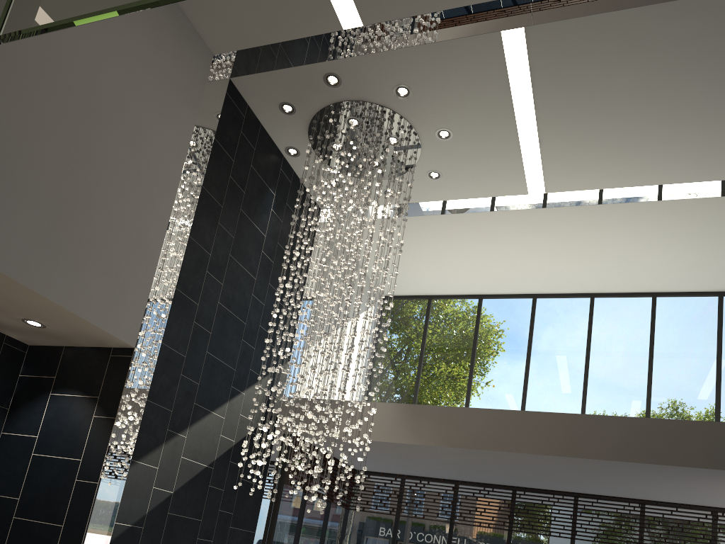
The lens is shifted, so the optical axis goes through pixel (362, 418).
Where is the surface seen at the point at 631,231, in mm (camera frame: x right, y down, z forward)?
(3425, -2379, 7781)

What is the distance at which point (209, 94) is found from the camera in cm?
606

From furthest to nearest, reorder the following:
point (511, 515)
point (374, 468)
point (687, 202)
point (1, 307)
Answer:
point (374, 468), point (511, 515), point (687, 202), point (1, 307)

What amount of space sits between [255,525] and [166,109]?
4.52 m

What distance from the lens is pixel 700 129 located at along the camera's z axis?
19.6 feet

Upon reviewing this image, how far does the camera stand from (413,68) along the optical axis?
19.2ft

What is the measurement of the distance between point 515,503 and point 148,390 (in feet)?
18.4

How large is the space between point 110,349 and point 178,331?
669 millimetres

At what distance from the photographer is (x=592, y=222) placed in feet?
25.3

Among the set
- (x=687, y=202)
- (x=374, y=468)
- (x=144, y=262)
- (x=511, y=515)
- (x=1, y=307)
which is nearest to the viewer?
(x=1, y=307)

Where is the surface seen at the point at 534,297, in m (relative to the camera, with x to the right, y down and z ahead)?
(2.75, -1.93, 9.77)

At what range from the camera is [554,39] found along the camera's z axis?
5.29m

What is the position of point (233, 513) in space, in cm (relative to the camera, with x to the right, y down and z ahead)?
(-146, 108, 694)

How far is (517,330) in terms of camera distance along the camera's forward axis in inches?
383

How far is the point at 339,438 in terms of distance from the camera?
769cm

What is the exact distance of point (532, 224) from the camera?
7966 millimetres

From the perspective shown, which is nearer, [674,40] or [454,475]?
[674,40]

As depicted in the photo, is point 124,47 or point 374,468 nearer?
point 124,47

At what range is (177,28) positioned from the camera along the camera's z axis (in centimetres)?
559

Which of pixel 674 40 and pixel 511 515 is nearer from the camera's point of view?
pixel 674 40

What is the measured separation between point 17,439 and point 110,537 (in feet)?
4.31

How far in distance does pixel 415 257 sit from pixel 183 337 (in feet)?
14.9

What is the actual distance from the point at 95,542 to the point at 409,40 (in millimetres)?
5209
